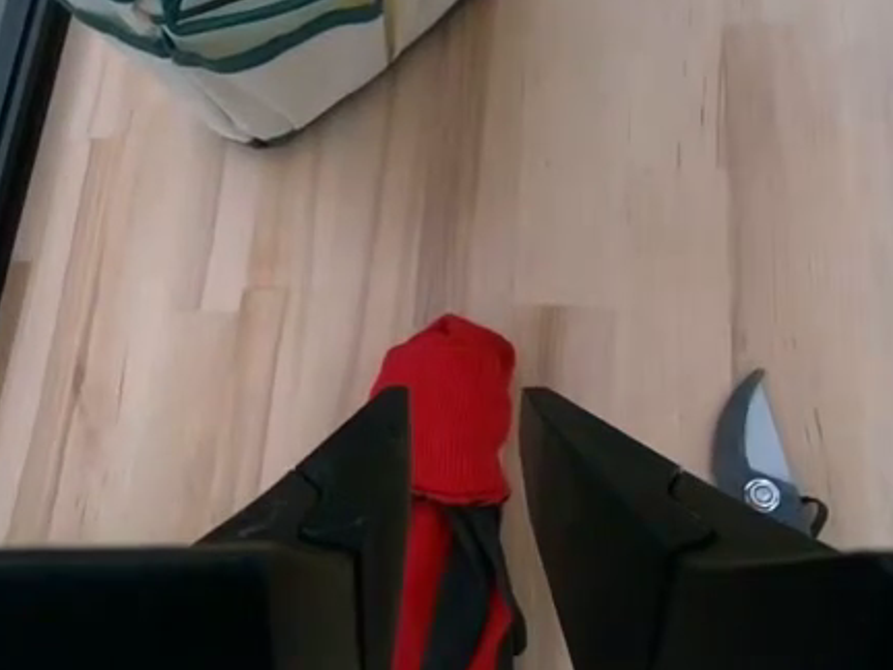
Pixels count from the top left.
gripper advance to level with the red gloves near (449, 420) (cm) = 12.1
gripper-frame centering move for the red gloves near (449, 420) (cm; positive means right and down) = 0.4, 6.9
